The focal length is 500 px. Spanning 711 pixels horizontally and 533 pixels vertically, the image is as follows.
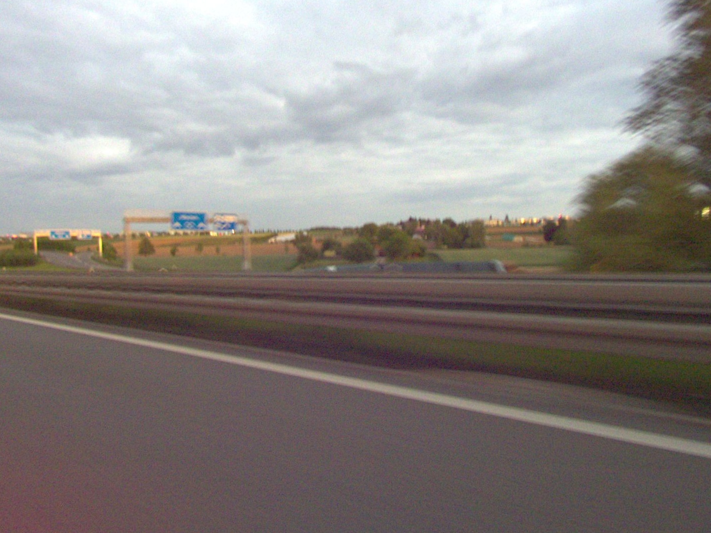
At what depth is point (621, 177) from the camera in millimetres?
47927

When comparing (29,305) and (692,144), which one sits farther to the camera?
(692,144)

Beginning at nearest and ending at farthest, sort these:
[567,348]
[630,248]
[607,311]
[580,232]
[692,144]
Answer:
1. [567,348]
2. [607,311]
3. [630,248]
4. [580,232]
5. [692,144]

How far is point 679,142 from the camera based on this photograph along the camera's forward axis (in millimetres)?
53894

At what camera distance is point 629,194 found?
4874cm

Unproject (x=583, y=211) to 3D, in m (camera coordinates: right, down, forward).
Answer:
(23.70, -5.56, 53.03)

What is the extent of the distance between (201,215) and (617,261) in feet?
163

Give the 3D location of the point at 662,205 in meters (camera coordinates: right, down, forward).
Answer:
(24.04, -4.71, 40.28)

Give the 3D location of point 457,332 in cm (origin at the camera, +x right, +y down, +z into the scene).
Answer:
(129, 82, 641)

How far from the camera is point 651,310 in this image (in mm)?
7731

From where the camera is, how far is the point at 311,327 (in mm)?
9848

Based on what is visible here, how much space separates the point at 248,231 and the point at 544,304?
6549cm

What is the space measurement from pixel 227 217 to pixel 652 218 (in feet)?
167

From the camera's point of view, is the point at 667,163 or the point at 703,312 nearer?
the point at 703,312

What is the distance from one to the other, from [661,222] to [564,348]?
4041 cm

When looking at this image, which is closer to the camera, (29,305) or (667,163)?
(29,305)

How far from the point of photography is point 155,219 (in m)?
62.8

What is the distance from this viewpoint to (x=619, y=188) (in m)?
46.9

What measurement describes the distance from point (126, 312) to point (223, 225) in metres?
57.7

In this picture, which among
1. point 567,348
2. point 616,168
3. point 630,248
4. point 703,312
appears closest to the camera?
point 567,348

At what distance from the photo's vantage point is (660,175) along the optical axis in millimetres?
42498

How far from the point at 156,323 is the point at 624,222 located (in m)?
45.2

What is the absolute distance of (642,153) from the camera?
47717mm
